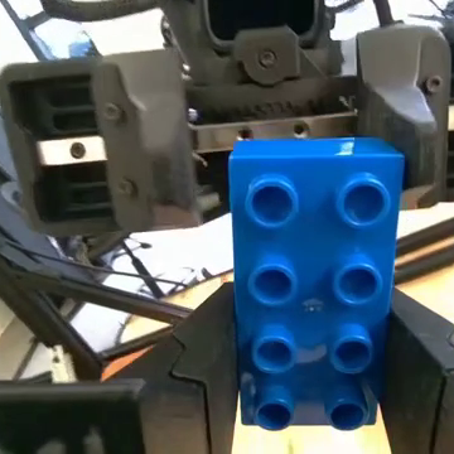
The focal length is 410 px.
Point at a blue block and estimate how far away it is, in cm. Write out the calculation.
Pixel: (317, 188)
Opposite edges: (235, 283), (392, 283)
Span in the image = 392 − 235 = 157 px
True span ≈ 3.2 cm
Depth = focal length × true span ÷ span in the image = 410 × 3.2 ÷ 157 = 8.4 cm
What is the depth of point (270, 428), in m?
0.09
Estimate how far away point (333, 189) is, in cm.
7.7
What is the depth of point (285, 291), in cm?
8.1
